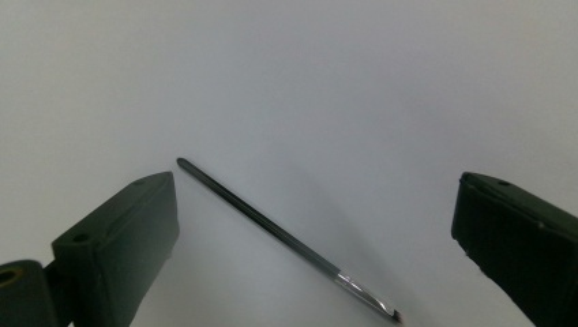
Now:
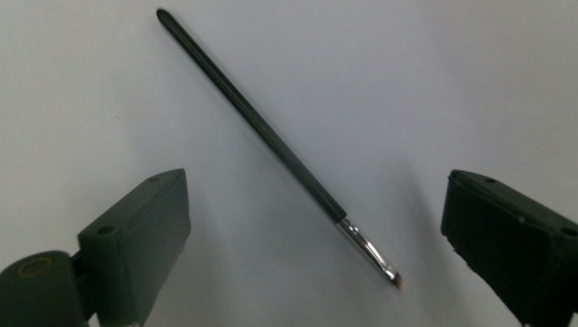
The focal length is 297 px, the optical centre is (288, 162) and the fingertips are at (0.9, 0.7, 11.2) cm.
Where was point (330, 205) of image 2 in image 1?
[324, 264]
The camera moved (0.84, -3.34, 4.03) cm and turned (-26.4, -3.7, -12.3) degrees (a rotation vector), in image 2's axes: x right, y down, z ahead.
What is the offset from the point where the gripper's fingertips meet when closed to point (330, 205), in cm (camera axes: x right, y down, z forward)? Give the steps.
Match in image 1: (324, 264)
Lens distortion: small
With the camera's turn undone = (324, 264) rotated by (26.4, 3.7, 12.3) degrees = (334, 132)
Shift in y = 132 - 205 = -73 px
Pixels from centre = 132 - 162 = -30 px
Depth = (focal length * move down - pixels from centre * move ahead) / shift = (297 * (-3.34) - (-30) * 4.03) / (-73) = (-991.98 - (-120.9)) / (-73) = -871.08 / (-73) = 11.9 cm
Right of the camera = (x - centre x) * depth / focal length = (330 - 288) * 11.9 / 297 = 1.7 cm
Down from the camera = (y - centre y) * depth / focal length = (205 - 162) * 11.9 / 297 = 1.7 cm
From the fingertips = (right, down, depth) - fingertips = (1.7, 1.7, 11.9) - (0.9, 0.7, 11.2) = (0.8, 1.0, 0.7) cm
Would the fingertips close on that exact spot? maybe
